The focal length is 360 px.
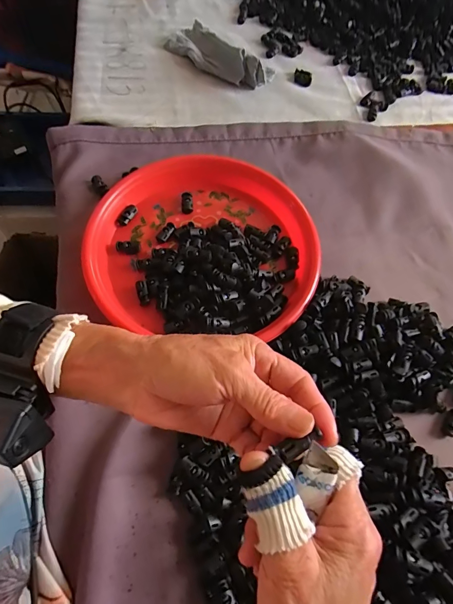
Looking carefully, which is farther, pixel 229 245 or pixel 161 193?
pixel 161 193

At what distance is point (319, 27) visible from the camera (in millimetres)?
615

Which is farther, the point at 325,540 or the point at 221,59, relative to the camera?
the point at 221,59

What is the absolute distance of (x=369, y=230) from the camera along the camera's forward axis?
17.88 inches

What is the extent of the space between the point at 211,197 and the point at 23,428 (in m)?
0.341

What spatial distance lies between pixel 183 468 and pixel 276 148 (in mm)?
422

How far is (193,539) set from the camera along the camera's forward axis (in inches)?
11.88

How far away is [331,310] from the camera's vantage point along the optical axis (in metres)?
0.379

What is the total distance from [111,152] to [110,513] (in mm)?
422

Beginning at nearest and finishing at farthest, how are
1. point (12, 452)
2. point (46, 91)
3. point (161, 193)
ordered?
point (12, 452) < point (161, 193) < point (46, 91)

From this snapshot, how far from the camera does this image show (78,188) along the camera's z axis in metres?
0.456

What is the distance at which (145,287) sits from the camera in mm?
387

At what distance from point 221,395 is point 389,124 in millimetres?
538

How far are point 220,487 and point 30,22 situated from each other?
1.091m

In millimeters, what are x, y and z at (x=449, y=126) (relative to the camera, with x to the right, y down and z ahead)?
(340, -268, 545)

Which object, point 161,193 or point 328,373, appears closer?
point 328,373

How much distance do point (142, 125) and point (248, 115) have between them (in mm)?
154

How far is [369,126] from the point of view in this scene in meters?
0.525

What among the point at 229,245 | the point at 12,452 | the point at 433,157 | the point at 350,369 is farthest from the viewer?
the point at 433,157

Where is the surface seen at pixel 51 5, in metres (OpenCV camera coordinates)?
(-0.403, -0.681, 0.823)

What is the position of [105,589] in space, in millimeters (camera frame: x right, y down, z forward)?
(-97, 229, 285)

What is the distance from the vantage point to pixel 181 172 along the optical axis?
0.448 meters

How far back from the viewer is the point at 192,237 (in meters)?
0.419
